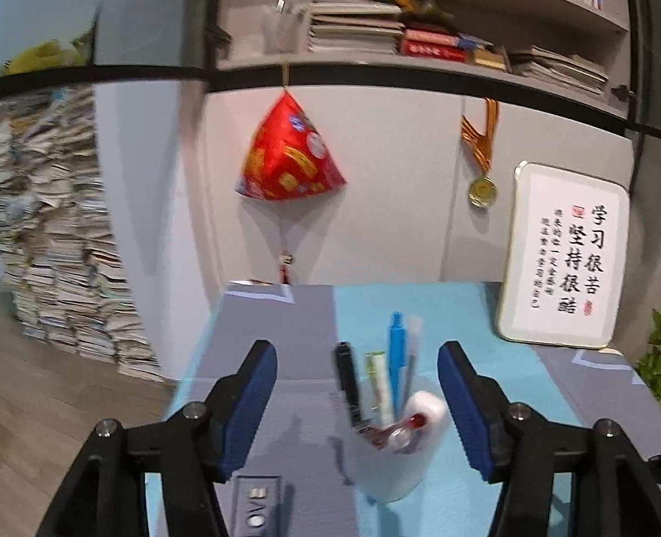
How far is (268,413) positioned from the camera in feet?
0.968

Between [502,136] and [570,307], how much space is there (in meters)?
0.393

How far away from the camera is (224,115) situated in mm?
566

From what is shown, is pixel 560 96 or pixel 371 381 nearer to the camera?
pixel 371 381

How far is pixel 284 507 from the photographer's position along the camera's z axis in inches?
8.15

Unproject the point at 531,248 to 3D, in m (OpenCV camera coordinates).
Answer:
(0.256, -0.026, 0.357)

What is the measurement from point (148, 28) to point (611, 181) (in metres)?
0.792

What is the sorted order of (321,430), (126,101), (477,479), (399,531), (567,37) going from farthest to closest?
1. (567,37)
2. (126,101)
3. (321,430)
4. (477,479)
5. (399,531)

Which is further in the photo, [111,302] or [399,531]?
[111,302]

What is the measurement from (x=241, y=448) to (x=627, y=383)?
463 mm

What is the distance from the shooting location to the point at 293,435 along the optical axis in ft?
0.898

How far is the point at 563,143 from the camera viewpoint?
1.796 feet

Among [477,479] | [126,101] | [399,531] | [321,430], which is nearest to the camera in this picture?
[399,531]

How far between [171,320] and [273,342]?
1.605 ft

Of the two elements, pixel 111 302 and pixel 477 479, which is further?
pixel 111 302

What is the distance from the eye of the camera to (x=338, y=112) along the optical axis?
560 mm

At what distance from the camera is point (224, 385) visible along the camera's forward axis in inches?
3.48

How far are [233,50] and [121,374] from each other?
1072mm

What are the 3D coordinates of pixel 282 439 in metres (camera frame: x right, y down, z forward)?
(-0.048, 0.158, 0.268)

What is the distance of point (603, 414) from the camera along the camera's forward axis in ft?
0.794

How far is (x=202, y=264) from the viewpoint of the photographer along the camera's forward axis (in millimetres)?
676

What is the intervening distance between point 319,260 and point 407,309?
1.018ft

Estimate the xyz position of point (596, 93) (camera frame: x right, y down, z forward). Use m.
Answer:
(0.718, -0.489, 0.562)
